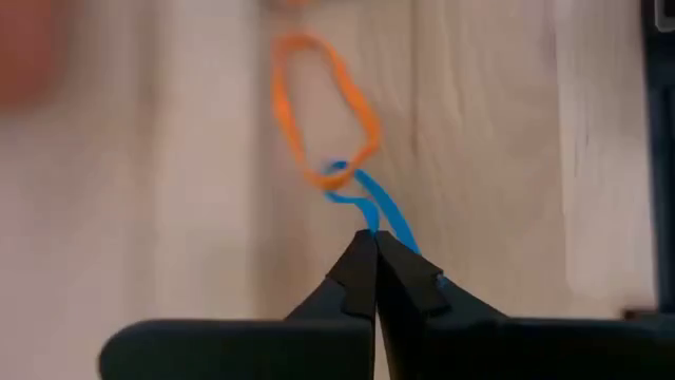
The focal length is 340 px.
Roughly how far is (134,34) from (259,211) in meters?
0.092

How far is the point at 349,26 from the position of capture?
0.150m

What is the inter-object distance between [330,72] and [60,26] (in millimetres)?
114

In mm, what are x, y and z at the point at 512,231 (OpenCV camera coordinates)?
(76, 17, 151)

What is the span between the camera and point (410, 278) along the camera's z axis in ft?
0.239

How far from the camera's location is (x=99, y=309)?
13.9 cm

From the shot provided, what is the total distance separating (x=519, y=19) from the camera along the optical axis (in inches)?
6.10

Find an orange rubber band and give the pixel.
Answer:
[321,111]

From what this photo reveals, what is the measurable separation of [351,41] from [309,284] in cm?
10.7

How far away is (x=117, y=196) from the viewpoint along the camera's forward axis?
141 millimetres

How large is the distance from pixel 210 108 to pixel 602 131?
176 mm

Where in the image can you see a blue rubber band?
[371,207]

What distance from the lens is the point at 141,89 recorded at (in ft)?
0.469

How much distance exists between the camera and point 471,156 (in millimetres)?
151

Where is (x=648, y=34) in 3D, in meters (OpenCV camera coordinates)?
(0.144, -0.074, 0.159)

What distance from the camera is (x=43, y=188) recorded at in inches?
5.47
